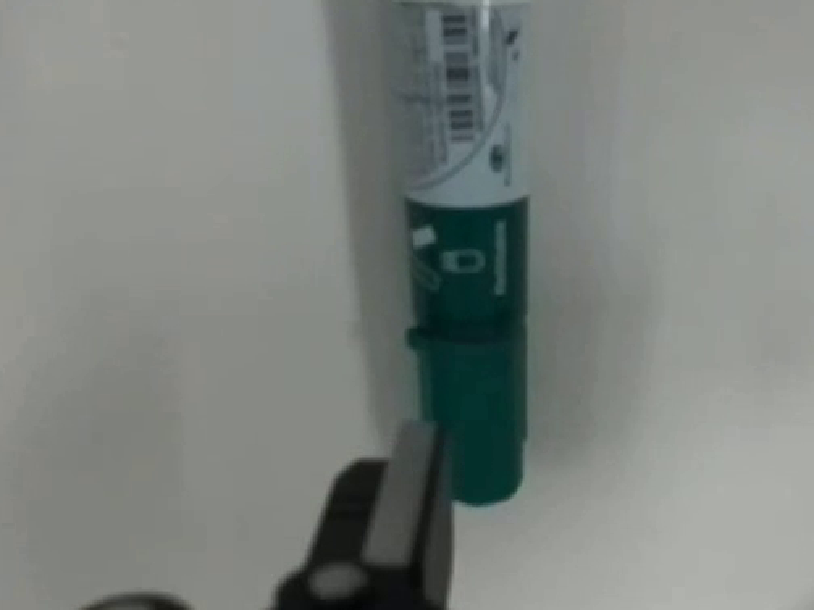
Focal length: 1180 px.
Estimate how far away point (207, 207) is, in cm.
19.8
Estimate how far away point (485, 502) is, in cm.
20.4
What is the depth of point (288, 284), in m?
0.204
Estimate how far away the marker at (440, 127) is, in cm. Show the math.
Real size ~ 2.0 cm
Opposite edges: (394, 127), (520, 127)
Size in pixels = 520 - 394 = 126 px
Depth = focal length * real size / size in pixels = 1180 * 2.0 / 126 = 18.7 cm
